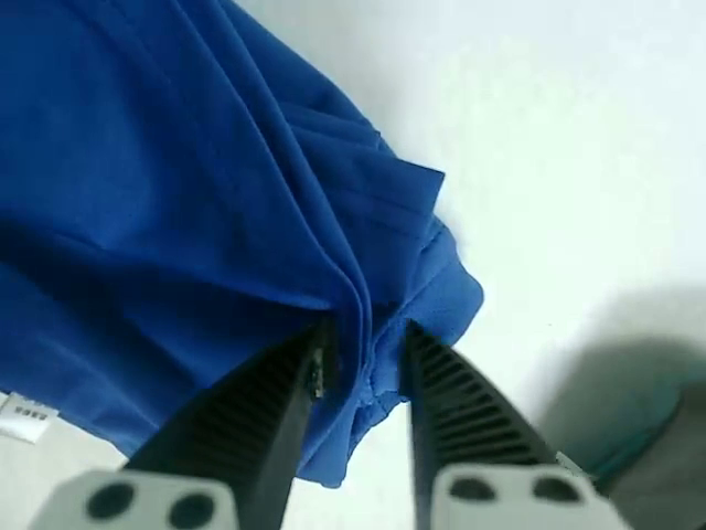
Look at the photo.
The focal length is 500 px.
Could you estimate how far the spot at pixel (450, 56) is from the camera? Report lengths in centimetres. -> 14.5 cm
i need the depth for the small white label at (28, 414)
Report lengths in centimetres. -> 16.6 cm
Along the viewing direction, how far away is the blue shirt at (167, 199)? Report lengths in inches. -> 5.5 in
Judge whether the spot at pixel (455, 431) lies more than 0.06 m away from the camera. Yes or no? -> Yes
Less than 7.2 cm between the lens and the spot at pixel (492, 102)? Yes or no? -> No
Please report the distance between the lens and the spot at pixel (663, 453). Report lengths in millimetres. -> 150 mm
